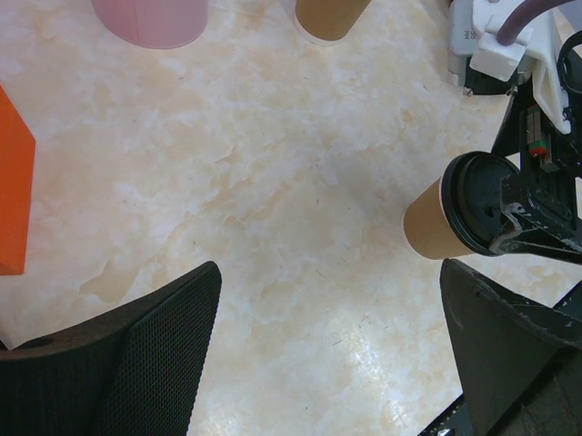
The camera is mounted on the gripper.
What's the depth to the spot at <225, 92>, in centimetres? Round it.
40 centimetres from the camera.
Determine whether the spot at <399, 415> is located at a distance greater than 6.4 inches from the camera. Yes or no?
Yes
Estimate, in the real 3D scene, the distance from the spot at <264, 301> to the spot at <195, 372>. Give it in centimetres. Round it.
Estimated: 22 centimetres.
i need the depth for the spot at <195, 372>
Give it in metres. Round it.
The camera is 0.12 metres from the spot at <195, 372>.
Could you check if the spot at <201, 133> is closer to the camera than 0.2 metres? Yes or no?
No
